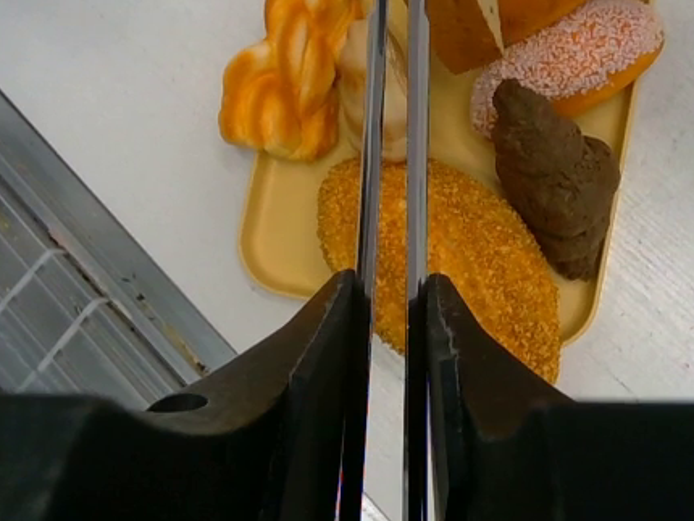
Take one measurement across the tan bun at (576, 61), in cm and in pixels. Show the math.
Physical span ≈ 11.4 cm
Edges: (473, 122), (657, 15)
Span in the image = √((657 − 473)² + (122 − 15)²) = 213 px
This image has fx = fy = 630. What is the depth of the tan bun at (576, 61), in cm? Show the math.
Distance = focal length × physical span / span in the image = 630 × 11.4 / 213 = 33.7 cm
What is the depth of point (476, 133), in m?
0.387
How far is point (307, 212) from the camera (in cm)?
40.1
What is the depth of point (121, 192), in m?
0.427
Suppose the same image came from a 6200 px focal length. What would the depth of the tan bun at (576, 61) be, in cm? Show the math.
Distance = focal length × physical span / span in the image = 6200 × 11.4 / 213 = 331.8 cm
